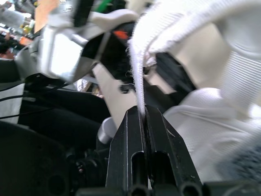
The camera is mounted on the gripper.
Depth to the surface at (166, 138), please. I need it in metres. Roughly is fine. Use a full sentence.
Answer: The surface at (166, 138) sits 0.06m from the camera.
Which one is farther, camera-wise: the surface at (28, 185) or the surface at (97, 154)? Use a full sentence.
Answer: For the surface at (28, 185) versus the surface at (97, 154), the deeper object is the surface at (97, 154).
Report the depth difference of the surface at (123, 70) with respect to the surface at (163, 147). I need it in metres. Roughly is fine. Use a full sentence.
Answer: The front-to-back separation from the surface at (163, 147) back to the surface at (123, 70) is 0.11m.
